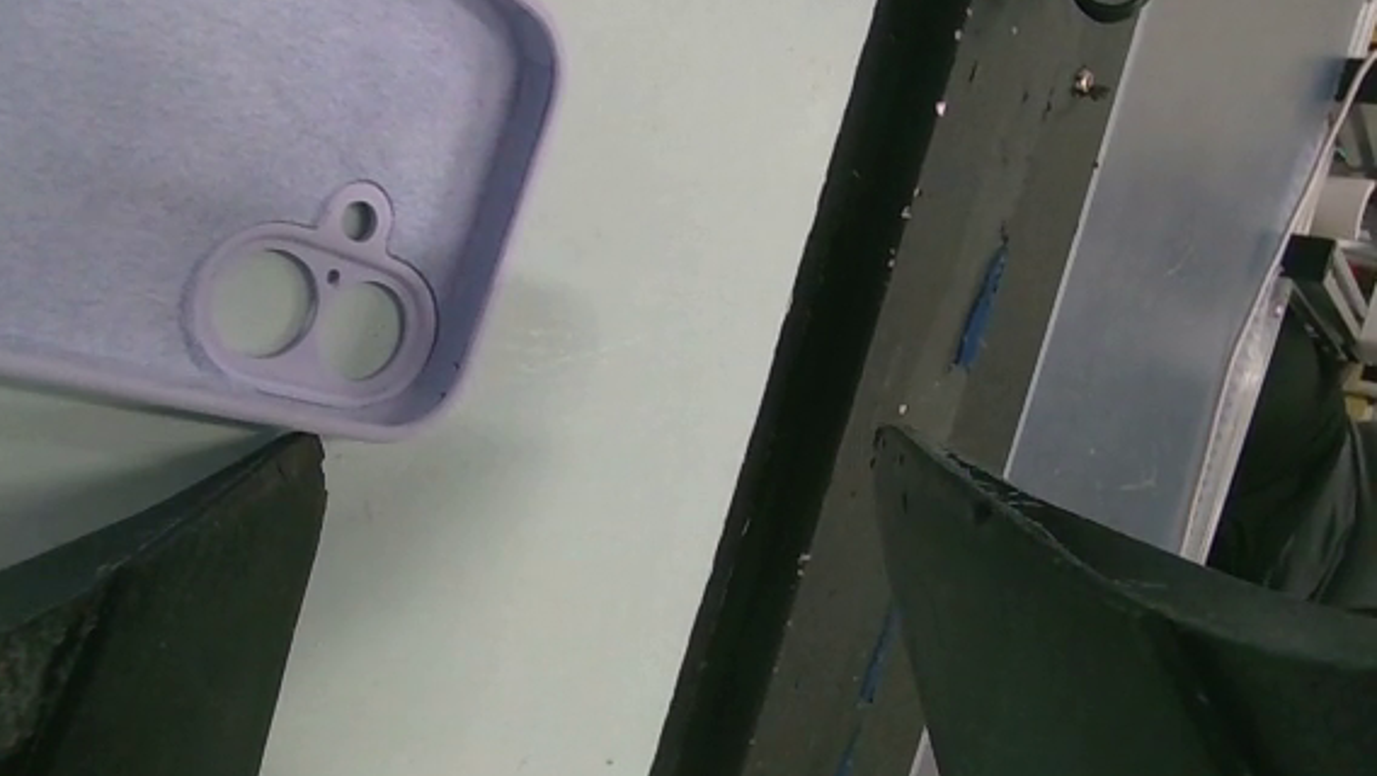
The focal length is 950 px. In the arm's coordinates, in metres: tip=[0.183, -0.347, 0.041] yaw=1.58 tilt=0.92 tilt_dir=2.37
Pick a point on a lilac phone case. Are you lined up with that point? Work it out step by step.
Lilac phone case: at (146, 49)
Where the gripper would land if lowered straight down: (473, 394)
Offset right in the picture ≈ -0.051 m
Offset up in the picture ≈ 0.059 m
Picture right, in the arm's axes = (cos(yaw), sin(yaw)) = (cos(1.58), sin(1.58)) = (-0.009, 1.000)
Picture up, in the arm's axes = (-sin(yaw), cos(yaw)) = (-1.000, -0.009)
Move = offset right × picture right + offset up × picture up = -0.051 × (-0.009, 1.000) + 0.059 × (-1.000, -0.009) = (-0.059, -0.052) m
Target = tip + move = (0.183, -0.347) + (-0.059, -0.052) = (0.124, -0.399) m
Length of the move = √((-0.059)² + (-0.052)²) = 0.079 m
Lined up (within 0.02 m)? 0.079 ≥ 0.02, so no
